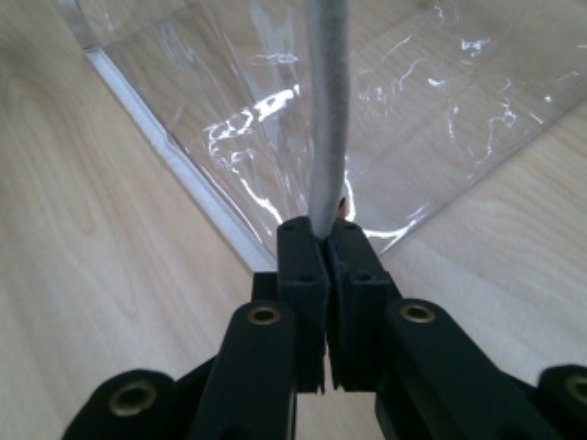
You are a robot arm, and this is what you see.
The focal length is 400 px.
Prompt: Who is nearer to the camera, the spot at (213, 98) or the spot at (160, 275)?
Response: The spot at (160, 275).

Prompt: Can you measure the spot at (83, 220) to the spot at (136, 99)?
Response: 73 mm.

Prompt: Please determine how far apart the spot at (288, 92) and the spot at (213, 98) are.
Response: 40 mm.

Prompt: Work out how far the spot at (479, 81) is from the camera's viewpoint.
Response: 209 mm.

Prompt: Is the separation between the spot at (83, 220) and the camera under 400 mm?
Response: Yes.

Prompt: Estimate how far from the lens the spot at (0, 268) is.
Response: 178 mm.

